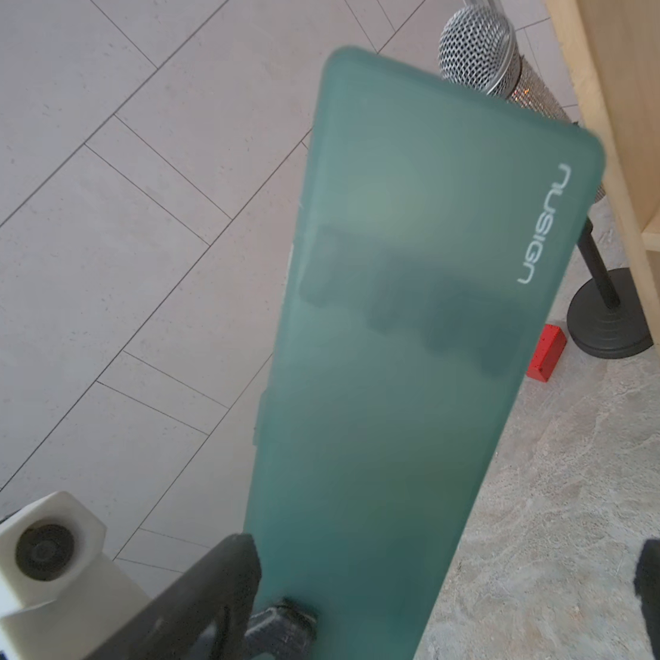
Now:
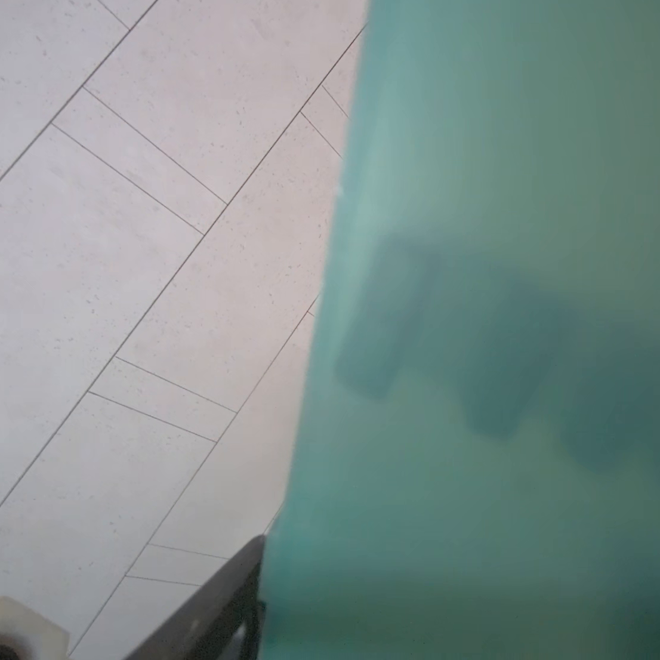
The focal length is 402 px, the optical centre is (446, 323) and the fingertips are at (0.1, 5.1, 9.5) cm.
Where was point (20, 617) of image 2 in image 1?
[75, 507]
